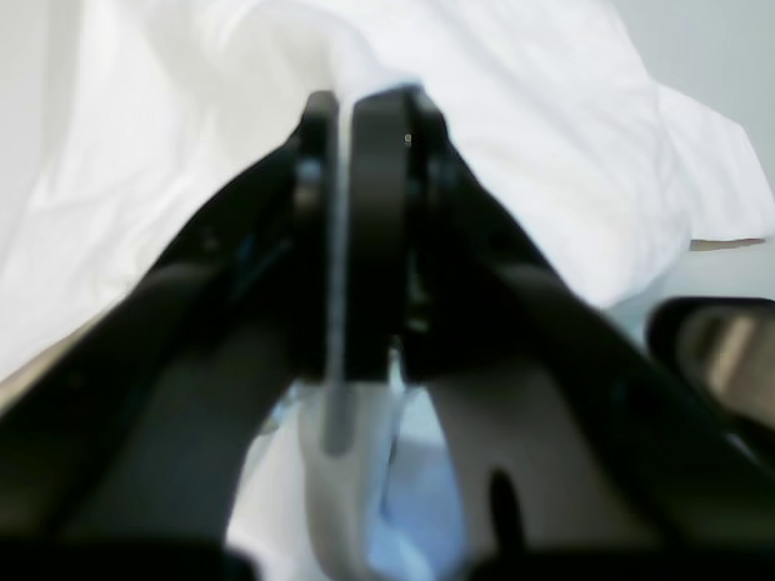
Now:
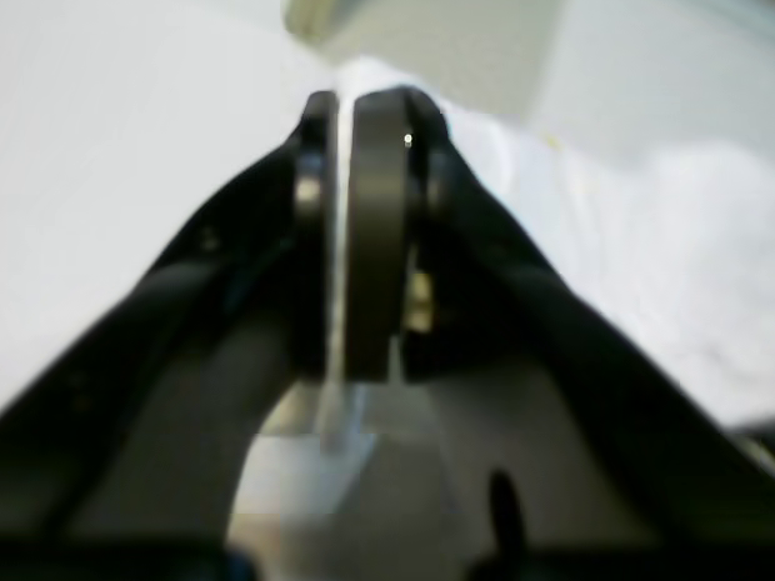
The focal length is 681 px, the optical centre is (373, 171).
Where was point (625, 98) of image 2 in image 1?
out of view
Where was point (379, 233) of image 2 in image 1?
moved
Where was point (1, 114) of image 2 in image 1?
out of view
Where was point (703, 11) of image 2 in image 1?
out of view
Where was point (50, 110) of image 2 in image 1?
out of view
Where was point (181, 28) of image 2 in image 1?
out of view
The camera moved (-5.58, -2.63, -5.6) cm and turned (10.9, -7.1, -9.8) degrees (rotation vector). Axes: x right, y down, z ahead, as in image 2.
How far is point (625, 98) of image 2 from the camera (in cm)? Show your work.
Same point in image 1: out of view, so can't triangulate
Estimated depth ≈ 49.7 cm
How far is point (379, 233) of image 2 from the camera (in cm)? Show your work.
Same point in image 1: it moved, so can't triangulate
Estimated depth ≈ 9.5 cm
